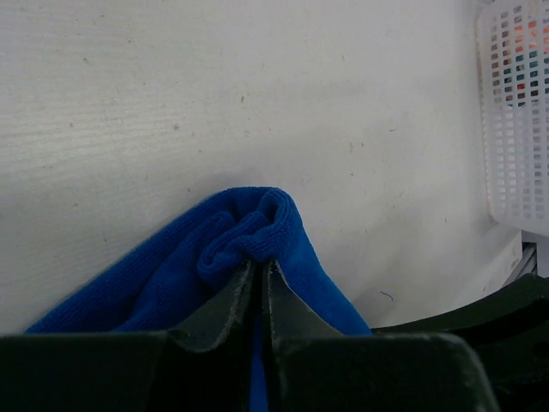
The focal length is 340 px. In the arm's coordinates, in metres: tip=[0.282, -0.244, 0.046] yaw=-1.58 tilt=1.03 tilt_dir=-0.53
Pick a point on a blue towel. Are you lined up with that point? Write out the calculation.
Blue towel: pixel (149, 291)
Going straight down, the gripper lands at: (217, 254)
Gap right in the image ≈ -0.040 m
Gap up in the image ≈ -0.010 m
Image right, in the arm's axes = (cos(yaw), sin(yaw)) = (cos(-1.58), sin(-1.58)) = (-0.009, -1.000)
Image up, in the arm's axes = (-sin(yaw), cos(yaw)) = (1.000, -0.009)
Move = gap right · image right + gap up · image up = -0.040 · (-0.009, -1.000) + (-0.010) · (1.000, -0.009) = (-0.010, 0.040) m
Target = tip + move = (0.282, -0.244) + (-0.010, 0.040) = (0.272, -0.204) m
Distance to move = √((-0.010)² + 0.040²) = 0.041 m
Lined up (within 0.02 m)? 0.041 ≥ 0.02, so no
